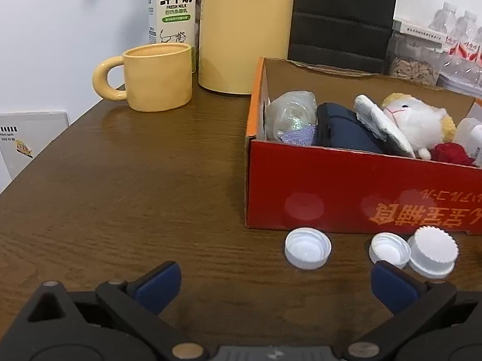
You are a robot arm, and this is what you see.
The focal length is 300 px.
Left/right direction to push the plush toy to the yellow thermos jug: left.
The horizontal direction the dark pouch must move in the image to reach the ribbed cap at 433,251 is right.
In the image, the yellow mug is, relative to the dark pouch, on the left.
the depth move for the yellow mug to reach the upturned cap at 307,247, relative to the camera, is closer
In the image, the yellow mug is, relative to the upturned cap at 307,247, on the left.
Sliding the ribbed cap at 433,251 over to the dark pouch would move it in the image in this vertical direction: up.
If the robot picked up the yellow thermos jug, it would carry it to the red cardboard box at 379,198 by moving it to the right in the frame.
